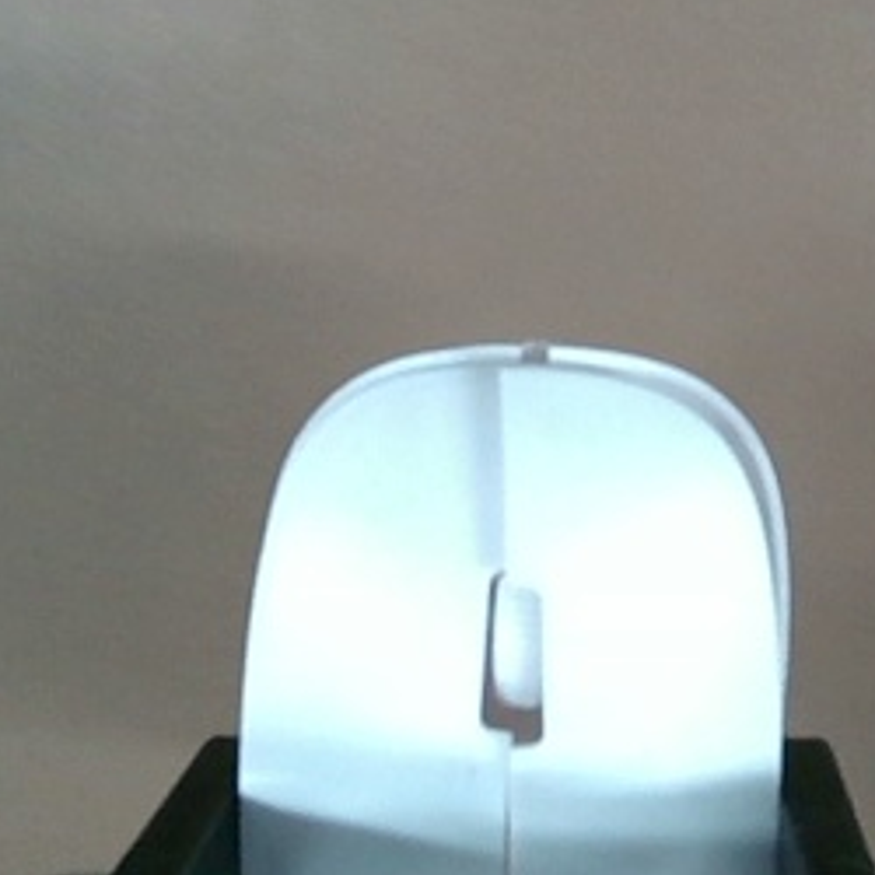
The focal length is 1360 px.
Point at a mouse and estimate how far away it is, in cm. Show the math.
Pixel: (523, 582)
Opposite edges: (243, 752), (778, 752)
Apparent size = 778 - 243 = 535 px
Actual size ≈ 5.6 cm
Distance from the camera = focal length · actual size / apparent size = 1360 · 5.6 / 535 = 14.2 cm
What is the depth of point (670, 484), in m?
0.139
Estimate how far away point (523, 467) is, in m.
0.139
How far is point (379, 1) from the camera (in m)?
0.284
